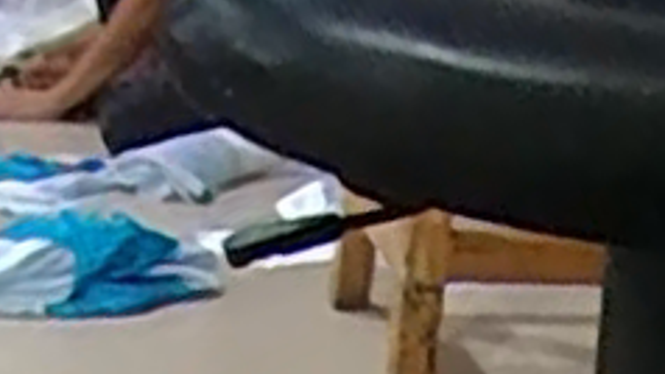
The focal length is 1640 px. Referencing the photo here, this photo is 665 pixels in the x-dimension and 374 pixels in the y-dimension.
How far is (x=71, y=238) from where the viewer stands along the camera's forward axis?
1543mm

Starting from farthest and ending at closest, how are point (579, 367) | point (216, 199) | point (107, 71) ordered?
point (107, 71)
point (216, 199)
point (579, 367)

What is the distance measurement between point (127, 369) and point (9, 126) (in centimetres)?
100.7

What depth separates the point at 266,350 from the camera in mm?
1600

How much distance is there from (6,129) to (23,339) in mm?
1064

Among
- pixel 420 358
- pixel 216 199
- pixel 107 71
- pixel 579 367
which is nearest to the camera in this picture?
pixel 420 358

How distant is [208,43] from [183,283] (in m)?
1.072

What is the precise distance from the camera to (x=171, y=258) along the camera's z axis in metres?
1.605

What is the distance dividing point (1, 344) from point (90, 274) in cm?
11.4

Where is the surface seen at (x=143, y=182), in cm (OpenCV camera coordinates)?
(-23.5, -0.5, 204.2)

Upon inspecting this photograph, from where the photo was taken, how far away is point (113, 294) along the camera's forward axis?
1.561m

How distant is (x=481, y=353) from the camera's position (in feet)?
5.085

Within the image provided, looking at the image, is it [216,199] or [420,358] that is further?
[216,199]

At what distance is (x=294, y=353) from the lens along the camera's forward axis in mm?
1609

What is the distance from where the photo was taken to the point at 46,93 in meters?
2.512

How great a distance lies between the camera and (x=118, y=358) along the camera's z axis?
1.585m

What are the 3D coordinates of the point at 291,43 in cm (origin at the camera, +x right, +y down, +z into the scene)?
(-1.4, -5.1, 58.2)

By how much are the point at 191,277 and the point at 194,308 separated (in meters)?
0.047

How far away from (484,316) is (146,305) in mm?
324

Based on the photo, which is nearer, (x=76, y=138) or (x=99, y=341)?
(x=99, y=341)

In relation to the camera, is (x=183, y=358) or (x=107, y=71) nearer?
(x=183, y=358)

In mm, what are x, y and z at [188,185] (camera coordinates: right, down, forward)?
(-184, -2, 2098)

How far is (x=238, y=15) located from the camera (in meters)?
0.581
